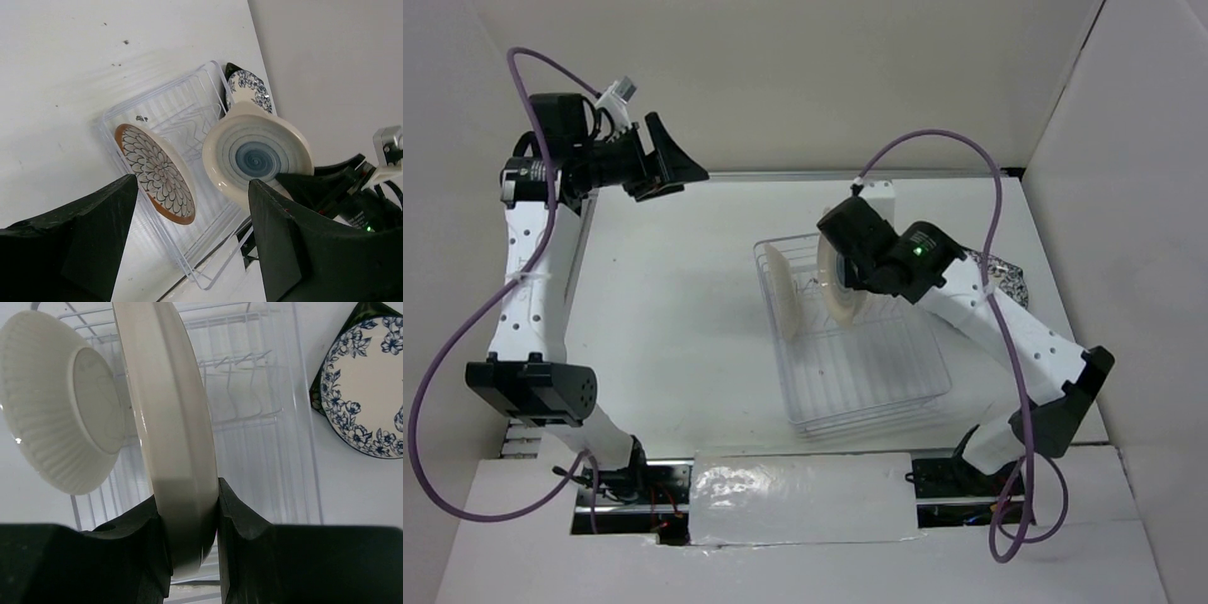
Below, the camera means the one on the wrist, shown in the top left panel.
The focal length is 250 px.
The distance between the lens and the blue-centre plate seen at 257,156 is 41.0 cm.
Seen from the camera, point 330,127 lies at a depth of 82.0 cm.
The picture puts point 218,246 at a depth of 67.5 cm.
